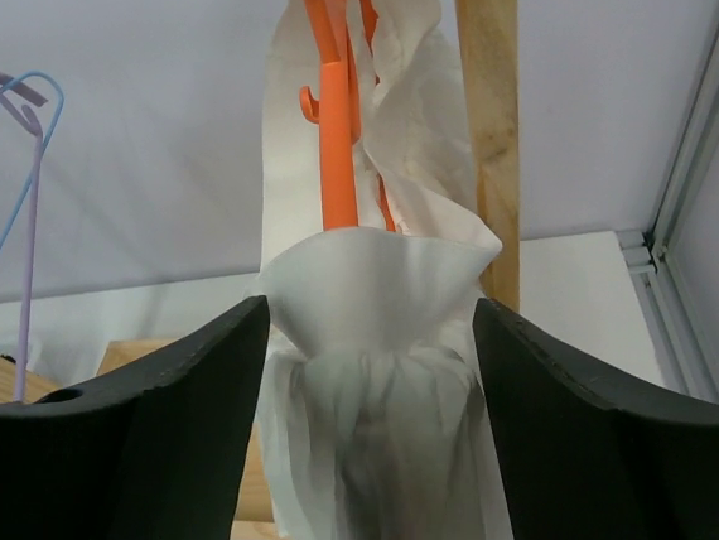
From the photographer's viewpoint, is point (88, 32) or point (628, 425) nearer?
point (628, 425)

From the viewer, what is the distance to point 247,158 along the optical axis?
1.944 feet

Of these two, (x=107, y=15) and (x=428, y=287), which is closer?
(x=428, y=287)

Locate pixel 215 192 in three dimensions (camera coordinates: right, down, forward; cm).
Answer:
(-18.3, -10.1, 64.4)

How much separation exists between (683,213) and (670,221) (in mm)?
23

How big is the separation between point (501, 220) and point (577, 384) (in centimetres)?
13.4

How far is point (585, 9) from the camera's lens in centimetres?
43.8

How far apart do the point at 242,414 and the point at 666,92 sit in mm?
547

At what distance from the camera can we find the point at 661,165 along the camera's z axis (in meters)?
0.579

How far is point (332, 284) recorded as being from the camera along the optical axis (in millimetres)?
154

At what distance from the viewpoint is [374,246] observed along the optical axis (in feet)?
0.515

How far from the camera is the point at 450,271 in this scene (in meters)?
0.166

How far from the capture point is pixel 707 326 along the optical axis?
0.583 metres

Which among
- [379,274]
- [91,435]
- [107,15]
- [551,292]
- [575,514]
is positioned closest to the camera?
[91,435]

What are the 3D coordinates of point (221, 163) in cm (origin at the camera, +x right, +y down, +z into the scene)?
(-16.4, -12.9, 60.2)

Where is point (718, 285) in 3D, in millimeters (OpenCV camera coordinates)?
(390, 17, 548)

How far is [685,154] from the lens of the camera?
54.5 cm

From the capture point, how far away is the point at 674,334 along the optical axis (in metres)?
0.587

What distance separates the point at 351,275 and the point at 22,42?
51.2 cm

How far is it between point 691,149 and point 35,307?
95.9 centimetres

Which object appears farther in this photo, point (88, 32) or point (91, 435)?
point (88, 32)

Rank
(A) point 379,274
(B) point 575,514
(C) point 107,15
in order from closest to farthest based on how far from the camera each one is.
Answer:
(B) point 575,514 → (A) point 379,274 → (C) point 107,15

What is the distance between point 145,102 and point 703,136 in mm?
583
